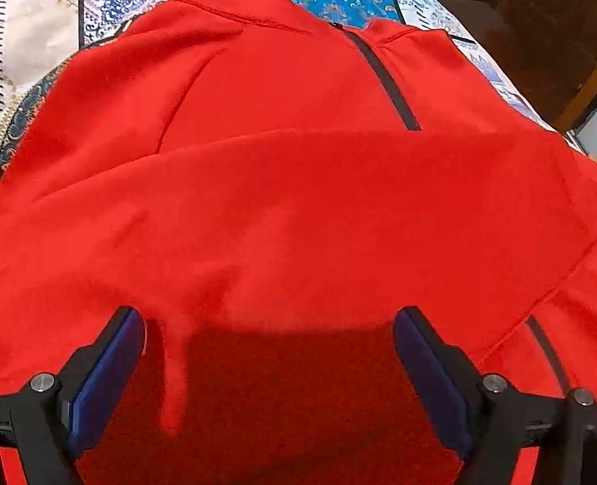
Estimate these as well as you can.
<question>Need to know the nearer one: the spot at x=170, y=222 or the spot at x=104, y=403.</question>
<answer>The spot at x=104, y=403 is closer to the camera.</answer>
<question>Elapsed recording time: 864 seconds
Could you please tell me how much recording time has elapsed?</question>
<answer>864 seconds</answer>
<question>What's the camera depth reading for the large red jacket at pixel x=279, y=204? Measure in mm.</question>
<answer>It's roughly 154 millimetres from the lens.</answer>
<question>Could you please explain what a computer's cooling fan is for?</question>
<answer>It moves air through the computer to carry heat away from its parts.</answer>
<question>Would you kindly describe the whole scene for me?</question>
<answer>A bright red garment with dark zips is spread out and fills most of the view, with a patterned cloth in blue, white and other colours showing behind it. Two dark gripper fingers reach in from the lower corners, and a shadow falls across the lower part of the red fabric.</answer>
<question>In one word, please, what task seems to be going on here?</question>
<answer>Folding</answer>
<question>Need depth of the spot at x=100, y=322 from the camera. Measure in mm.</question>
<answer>121 millimetres, roughly.</answer>
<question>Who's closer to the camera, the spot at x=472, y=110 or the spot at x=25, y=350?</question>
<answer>Looks like the spot at x=25, y=350.</answer>
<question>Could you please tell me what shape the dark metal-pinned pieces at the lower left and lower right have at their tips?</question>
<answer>Their tips are flat, elongated pads with rounded ends.</answer>
